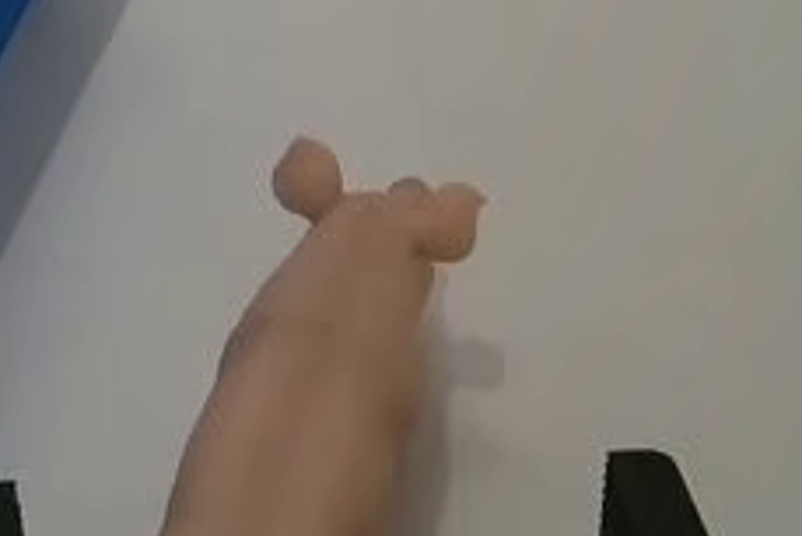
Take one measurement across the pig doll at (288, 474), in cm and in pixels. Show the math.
Physical span ~ 2.8 cm
Endpoints: (189, 445), (394, 506)
Apparent span = sqrt((394 - 189)**2 + (506 - 445)**2) = 214 px
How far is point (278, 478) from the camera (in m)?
0.173
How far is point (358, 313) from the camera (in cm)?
18.9
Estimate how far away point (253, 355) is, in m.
0.186
